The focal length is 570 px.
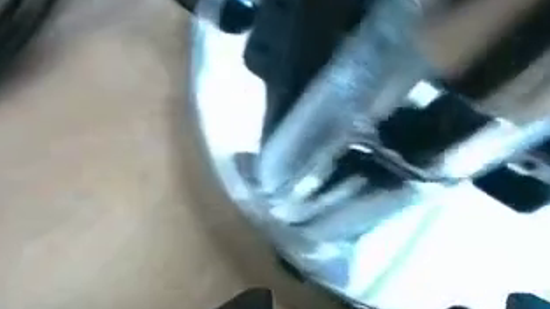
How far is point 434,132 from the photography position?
0.105 metres

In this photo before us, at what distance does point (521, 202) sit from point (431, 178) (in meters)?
0.032

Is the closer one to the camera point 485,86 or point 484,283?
point 485,86

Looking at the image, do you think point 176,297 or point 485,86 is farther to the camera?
point 176,297

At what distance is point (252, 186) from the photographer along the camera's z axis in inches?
4.66

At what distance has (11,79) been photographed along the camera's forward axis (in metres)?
0.118

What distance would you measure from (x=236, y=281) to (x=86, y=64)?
2.15 inches

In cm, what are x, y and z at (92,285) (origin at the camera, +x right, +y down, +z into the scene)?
(-3.4, 2.5, 10.7)

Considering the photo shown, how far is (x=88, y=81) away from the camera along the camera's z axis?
0.402 feet

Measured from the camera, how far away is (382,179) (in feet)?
0.378

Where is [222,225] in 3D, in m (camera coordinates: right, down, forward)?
(-0.011, 0.015, 0.119)

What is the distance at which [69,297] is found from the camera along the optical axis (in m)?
0.105

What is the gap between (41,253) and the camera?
106 millimetres

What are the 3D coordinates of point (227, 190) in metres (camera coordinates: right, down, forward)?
(-0.010, 0.008, 0.121)

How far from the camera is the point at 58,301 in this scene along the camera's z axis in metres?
0.104

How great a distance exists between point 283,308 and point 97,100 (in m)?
0.057

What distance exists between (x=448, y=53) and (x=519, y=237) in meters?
0.062

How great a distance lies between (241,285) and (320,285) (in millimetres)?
16

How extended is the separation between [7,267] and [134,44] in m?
0.054

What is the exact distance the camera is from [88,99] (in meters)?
0.121

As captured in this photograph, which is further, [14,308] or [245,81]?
[245,81]
